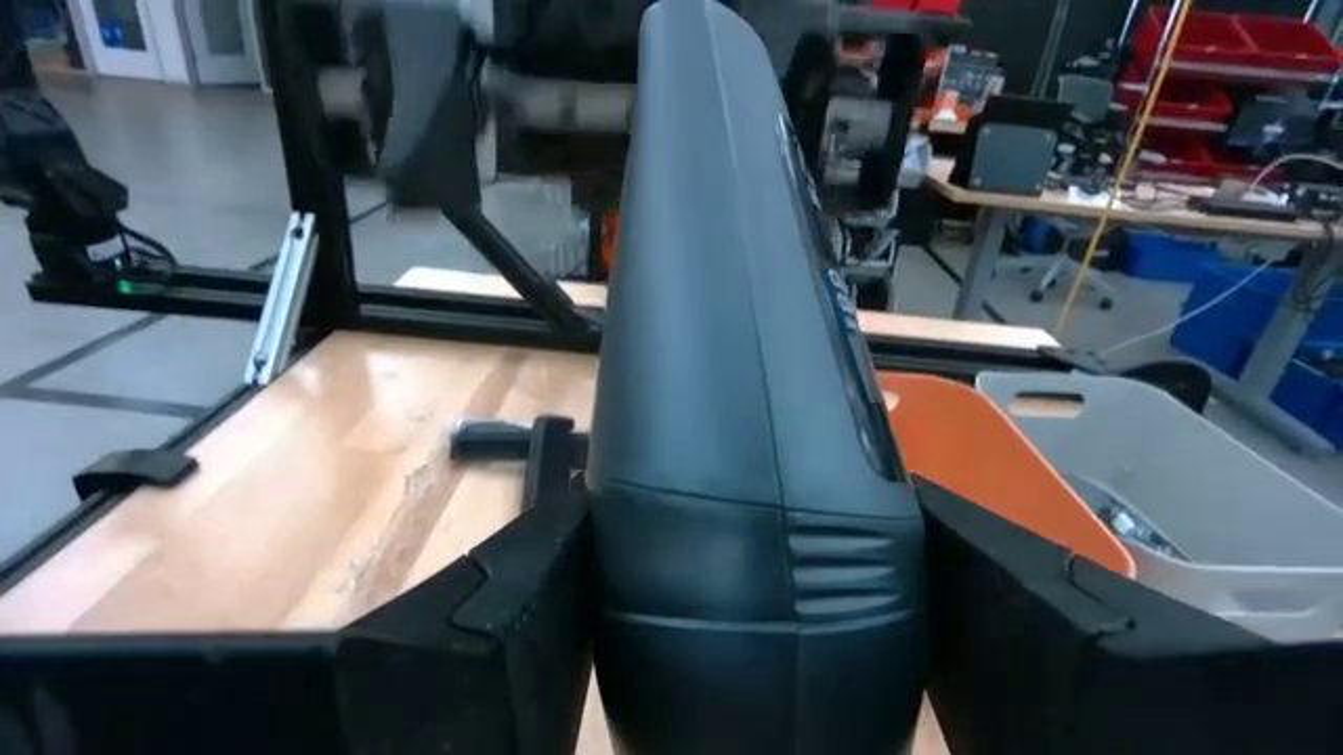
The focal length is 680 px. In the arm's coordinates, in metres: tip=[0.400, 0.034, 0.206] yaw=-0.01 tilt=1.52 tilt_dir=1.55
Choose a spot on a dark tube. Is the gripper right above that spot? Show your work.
Dark tube: at (735, 315)
Spot straight below the gripper: (740, 498)
Offset right in the image ≈ -0.006 m
Offset up in the image ≈ -0.014 m (as if seen from straight overhead; perspective puts the point's pixel above the landing spot)
Image right, in the arm's axes = (cos(yaw), sin(yaw)) = (cos(-0.01), sin(-0.01)) = (1.000, -0.010)
Image up, in the arm's axes = (-sin(yaw), cos(yaw)) = (0.010, 1.000)
Move = offset right * image right + offset up * image up = -0.006 * (1.000, -0.010) + (-0.014) * (0.010, 1.000) = (-0.006, -0.014) m
Goal = tip + move = (0.400, 0.034) + (-0.006, -0.014) = (0.394, 0.020) m
Distance to move = sqrt((-0.006)^2 + (-0.014)^2) = 0.015 m
Lined up (within 0.02 m)? 0.015 < 0.02, so yes
